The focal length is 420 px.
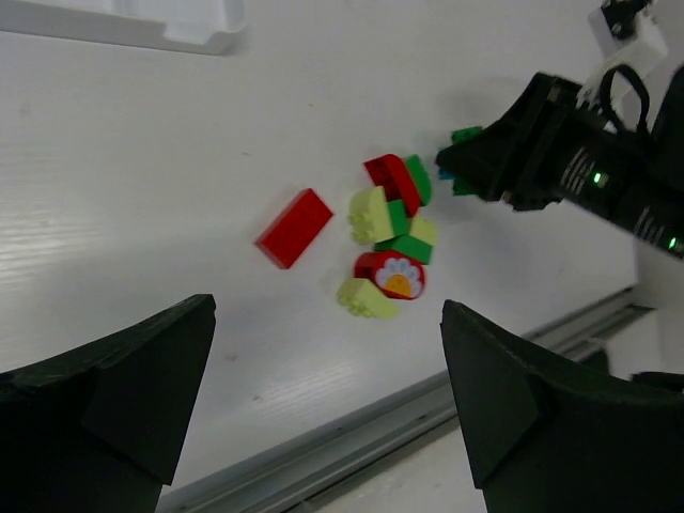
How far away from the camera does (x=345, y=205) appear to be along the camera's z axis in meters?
0.384

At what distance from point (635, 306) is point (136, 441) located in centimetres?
88.1

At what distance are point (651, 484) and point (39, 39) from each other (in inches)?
13.77

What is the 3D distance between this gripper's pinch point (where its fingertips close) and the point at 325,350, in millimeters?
230

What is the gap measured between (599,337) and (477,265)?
12.74 inches

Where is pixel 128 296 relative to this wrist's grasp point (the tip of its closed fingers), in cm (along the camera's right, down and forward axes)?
(-14.0, 0.8, 13.5)

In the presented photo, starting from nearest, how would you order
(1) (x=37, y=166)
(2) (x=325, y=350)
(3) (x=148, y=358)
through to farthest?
(3) (x=148, y=358)
(1) (x=37, y=166)
(2) (x=325, y=350)

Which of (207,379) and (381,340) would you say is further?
(381,340)

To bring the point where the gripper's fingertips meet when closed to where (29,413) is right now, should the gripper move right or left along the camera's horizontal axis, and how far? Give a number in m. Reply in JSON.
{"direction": "left", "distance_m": 0.042}

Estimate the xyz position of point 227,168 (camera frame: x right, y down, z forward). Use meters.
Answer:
(-0.089, -0.071, 0.324)

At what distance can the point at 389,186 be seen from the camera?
388 mm

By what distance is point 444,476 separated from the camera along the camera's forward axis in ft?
1.451

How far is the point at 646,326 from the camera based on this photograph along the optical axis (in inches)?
28.02

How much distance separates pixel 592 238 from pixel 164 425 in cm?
67.8

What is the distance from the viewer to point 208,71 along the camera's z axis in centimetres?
31.7

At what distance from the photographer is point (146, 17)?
263 millimetres

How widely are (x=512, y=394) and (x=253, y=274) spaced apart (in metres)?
0.271

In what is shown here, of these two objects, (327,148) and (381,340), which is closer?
(327,148)

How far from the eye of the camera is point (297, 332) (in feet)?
1.168

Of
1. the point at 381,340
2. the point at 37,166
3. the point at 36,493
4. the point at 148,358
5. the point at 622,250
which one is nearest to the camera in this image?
the point at 36,493

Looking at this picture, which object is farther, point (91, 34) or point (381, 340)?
point (381, 340)

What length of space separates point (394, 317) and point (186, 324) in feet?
1.009

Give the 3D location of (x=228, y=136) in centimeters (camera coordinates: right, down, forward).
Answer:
(-8.8, -9.6, 32.5)

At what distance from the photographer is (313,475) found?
36.8 cm

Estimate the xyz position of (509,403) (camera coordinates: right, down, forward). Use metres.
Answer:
(0.035, 0.030, 0.088)

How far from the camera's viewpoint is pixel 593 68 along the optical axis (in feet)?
2.108

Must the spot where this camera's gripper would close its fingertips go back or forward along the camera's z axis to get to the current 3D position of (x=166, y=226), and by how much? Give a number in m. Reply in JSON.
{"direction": "forward", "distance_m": 0.149}
